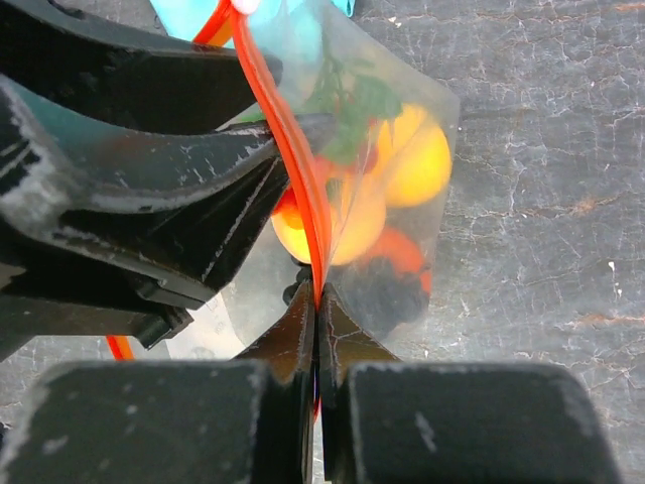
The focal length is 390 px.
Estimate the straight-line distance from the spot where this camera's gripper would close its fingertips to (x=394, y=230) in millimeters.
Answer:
215

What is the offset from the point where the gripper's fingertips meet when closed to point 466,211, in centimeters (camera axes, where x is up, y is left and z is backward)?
(4.6, -13.1, -20.4)

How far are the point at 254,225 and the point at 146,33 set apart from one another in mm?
68

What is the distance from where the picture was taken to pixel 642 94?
33.1cm

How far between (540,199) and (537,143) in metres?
0.049

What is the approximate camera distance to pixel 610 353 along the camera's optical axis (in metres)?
0.344

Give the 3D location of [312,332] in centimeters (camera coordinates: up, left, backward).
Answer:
(-2.3, 0.2, -10.1)

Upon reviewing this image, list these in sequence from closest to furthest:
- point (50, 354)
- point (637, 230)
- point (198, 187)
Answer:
point (198, 187) < point (637, 230) < point (50, 354)

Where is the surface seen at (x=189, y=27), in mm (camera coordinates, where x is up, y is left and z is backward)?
(188, 115, -340)

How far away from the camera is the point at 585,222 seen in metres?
0.341

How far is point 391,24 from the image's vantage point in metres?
0.353

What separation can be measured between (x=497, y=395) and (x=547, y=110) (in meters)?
0.380

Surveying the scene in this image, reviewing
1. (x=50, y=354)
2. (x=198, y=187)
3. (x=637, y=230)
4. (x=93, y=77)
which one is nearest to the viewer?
(x=198, y=187)

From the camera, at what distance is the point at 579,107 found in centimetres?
33.7

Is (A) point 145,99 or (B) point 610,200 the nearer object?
(A) point 145,99

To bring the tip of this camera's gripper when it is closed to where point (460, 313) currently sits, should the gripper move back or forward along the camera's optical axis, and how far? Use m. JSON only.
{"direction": "forward", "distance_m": 0.209}

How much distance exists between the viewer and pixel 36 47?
3.60 inches

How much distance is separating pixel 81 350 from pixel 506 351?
423mm

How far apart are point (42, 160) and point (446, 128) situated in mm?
346

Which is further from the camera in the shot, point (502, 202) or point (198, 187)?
point (502, 202)

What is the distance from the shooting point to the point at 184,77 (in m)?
0.127

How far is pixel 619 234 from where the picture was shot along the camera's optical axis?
1.110ft

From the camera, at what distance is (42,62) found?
95mm

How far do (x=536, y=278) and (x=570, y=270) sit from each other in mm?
30

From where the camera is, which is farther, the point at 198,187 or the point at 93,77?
the point at 93,77

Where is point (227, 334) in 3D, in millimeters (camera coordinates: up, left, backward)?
(-89, 93, -387)

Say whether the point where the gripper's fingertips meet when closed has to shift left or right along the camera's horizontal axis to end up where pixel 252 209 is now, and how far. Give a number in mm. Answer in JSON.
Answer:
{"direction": "left", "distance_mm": 22}
